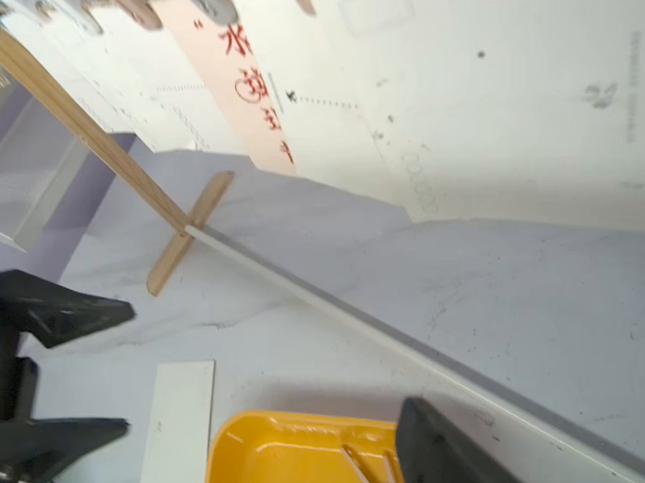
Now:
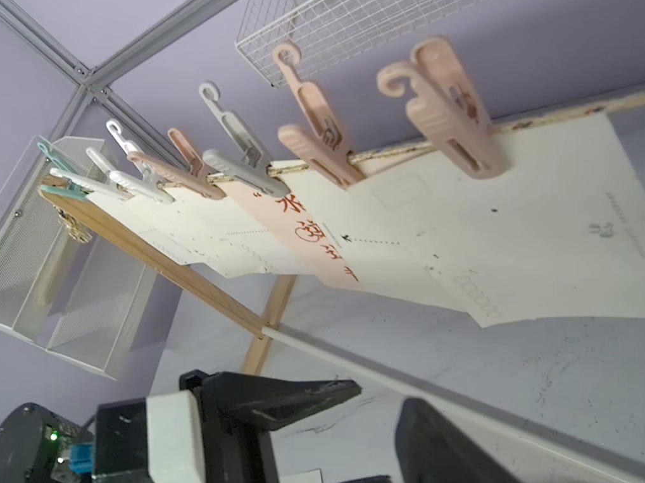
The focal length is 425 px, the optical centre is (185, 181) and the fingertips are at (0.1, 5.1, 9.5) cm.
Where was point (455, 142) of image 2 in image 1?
out of view
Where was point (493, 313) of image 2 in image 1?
[429, 207]
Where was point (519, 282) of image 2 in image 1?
[477, 167]
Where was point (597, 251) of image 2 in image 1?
[579, 129]
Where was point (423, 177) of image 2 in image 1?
out of view
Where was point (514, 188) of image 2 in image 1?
[522, 13]
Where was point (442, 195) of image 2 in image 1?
[426, 19]
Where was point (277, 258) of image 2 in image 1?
[211, 129]
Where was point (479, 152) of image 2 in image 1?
out of view
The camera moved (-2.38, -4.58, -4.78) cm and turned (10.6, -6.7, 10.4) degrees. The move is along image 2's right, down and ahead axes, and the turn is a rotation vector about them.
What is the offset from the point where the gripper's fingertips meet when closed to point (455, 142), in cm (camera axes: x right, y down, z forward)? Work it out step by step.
In image 1: out of view, so can't triangulate
Depth by eye ≈ 16.1 cm
Right of the camera ≈ 10.2 cm
Down from the camera ≈ -1.3 cm
Offset = (right, down, depth) - fingertips = (10.2, -1.3, 16.1) - (0.1, 5.1, 9.5) = (10.1, -6.4, 6.6) cm
Is that point where the fingertips would close? no
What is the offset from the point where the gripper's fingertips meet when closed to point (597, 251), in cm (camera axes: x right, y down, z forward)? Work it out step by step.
In image 1: (579, 129)
Lens distortion: small
With the camera's turn undone = (579, 129) rotated by (-10.6, 6.7, -10.4) degrees = (661, 124)
Disparity in y = 124 - 251 = -127 px
Pixels from centre = 124 - 181 = -57 px
Depth = (focal length × move down - pixels from centre × move ahead) / disparity = (425 × (-4.58) - (-57) × (-4.78)) / (-127) = (-1946.5 - 272.46) / (-127) = -2218.96 / (-127) = 17.5 cm
Right of the camera ≈ 17.0 cm
Down from the camera ≈ 2.7 cm
Offset = (right, down, depth) - fingertips = (17.0, 2.7, 17.5) - (0.1, 5.1, 9.5) = (16.9, -2.4, 8.0) cm
Is that point where the fingertips would close? no
